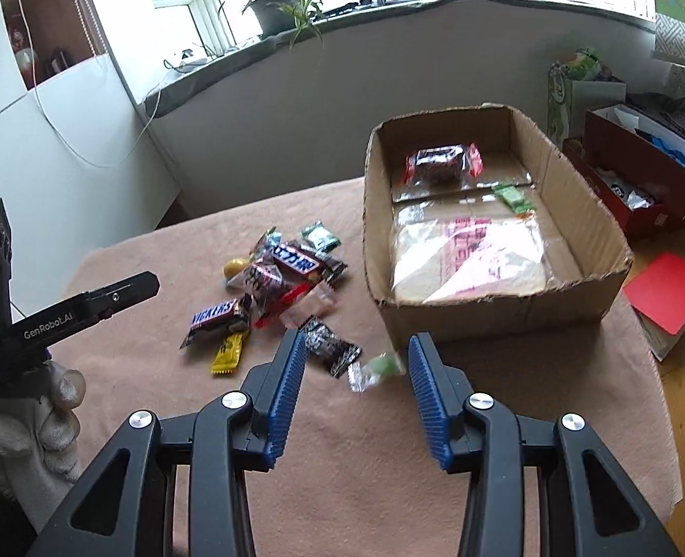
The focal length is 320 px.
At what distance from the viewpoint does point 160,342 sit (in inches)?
11.47

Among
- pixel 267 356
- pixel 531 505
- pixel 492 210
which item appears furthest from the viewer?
pixel 492 210

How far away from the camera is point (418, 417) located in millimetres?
182

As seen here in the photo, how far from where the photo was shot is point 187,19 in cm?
94.3

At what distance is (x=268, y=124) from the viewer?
2.415 feet

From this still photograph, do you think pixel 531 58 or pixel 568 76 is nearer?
pixel 568 76

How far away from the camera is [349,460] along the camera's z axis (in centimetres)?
17.5

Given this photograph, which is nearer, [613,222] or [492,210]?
[613,222]

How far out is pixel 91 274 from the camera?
1.490 feet

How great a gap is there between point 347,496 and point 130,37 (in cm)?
114.1

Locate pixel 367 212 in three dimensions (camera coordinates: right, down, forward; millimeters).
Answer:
(19, -48, 230)

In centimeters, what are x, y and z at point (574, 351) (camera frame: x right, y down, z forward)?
(15.4, 5.2, 17.0)

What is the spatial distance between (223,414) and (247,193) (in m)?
0.905

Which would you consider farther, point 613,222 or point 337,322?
point 337,322

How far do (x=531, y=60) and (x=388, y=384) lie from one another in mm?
821

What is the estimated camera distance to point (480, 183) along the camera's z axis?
30.5 centimetres

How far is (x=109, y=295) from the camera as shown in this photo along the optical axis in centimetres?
16.4

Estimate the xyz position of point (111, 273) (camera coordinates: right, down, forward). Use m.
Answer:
(-0.380, -0.002, 0.427)

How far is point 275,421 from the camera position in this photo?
2.93 inches

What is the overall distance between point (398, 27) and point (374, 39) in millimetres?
64

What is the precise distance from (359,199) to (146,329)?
28.5 cm

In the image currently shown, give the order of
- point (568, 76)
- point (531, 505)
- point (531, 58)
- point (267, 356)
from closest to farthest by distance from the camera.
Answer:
point (531, 505) → point (267, 356) → point (568, 76) → point (531, 58)

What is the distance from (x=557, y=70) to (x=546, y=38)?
0.093 metres
